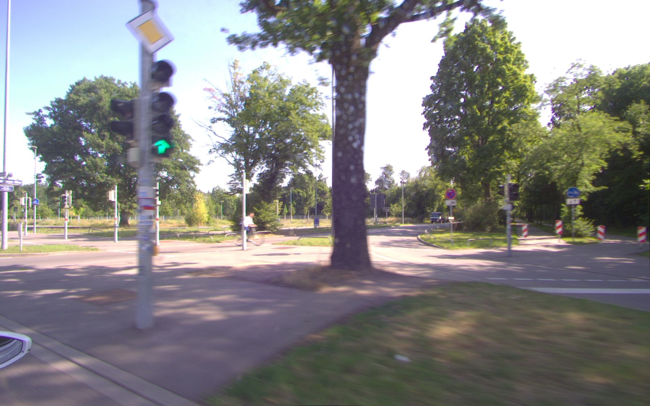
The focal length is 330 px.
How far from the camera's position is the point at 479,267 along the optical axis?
432 inches

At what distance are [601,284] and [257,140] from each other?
22.0m

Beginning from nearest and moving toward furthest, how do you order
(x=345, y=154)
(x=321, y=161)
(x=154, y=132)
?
(x=154, y=132)
(x=345, y=154)
(x=321, y=161)

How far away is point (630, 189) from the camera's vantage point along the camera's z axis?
3307 cm

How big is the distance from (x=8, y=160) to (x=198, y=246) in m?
8.89

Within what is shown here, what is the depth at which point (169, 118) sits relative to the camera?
14.0 ft

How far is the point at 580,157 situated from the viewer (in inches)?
842

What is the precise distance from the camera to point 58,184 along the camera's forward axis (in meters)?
40.4

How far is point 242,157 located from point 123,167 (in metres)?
30.6

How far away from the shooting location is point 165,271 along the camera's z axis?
8.72 m

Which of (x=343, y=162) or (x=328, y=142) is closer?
(x=343, y=162)

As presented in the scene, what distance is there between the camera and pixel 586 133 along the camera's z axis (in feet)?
64.8

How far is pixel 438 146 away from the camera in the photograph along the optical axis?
3404cm

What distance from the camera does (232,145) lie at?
106 ft

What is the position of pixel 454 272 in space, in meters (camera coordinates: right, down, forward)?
(3.56, 1.70, 9.20)

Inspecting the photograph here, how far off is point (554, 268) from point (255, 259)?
1027cm

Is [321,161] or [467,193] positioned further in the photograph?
[467,193]

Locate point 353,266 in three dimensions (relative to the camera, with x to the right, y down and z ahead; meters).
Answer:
(0.64, 1.26, 7.55)

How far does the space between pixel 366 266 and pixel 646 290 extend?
6.40 meters

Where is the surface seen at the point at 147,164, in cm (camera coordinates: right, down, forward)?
(-2730, -662, 5106)

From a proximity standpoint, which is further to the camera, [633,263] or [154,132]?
[633,263]

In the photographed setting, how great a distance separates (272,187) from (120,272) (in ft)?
64.0

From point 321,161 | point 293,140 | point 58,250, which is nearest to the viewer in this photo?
point 58,250
